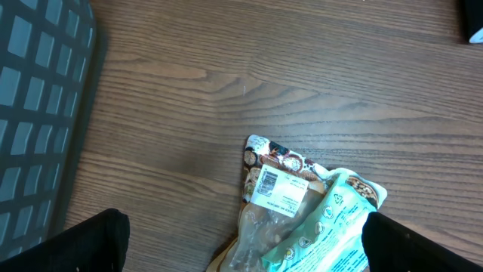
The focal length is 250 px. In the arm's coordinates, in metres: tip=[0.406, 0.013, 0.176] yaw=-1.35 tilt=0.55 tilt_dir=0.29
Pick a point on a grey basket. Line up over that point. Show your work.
Grey basket: at (47, 26)
Spot straight below the gripper: (247, 184)
Error right in the image ≈ -0.156 m
Error up in the image ≈ 0.125 m
Image right, in the arm's axes = (cos(yaw), sin(yaw)) = (cos(-1.35), sin(-1.35)) = (0.219, -0.976)
Image up, in the arm's axes = (-sin(yaw), cos(yaw)) = (0.976, 0.219)
Move = error right · image right + error up · image up = -0.156 · (0.219, -0.976) + 0.125 · (0.976, 0.219) = (0.088, 0.180) m
Goal = tip + move = (0.406, 0.013) + (0.088, 0.180) = (0.494, 0.193) m
Distance to move = √(0.088² + 0.180²) = 0.200 m
Already lined up (within 0.02 m)? 0.200 ≥ 0.02, so no
